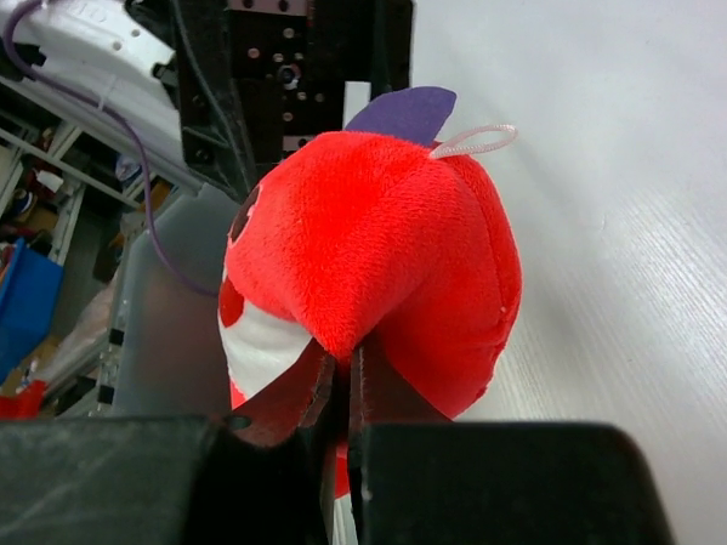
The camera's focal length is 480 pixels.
Q: Range to the spot at pixel <687, 64>?
A: approx. 38cm
Q: which one is more distant the spot at pixel <259, 379> or the spot at pixel <102, 54>
A: the spot at pixel <102, 54>
Q: So how far away from us is the spot at pixel <95, 152> in this picture?
A: approx. 249cm
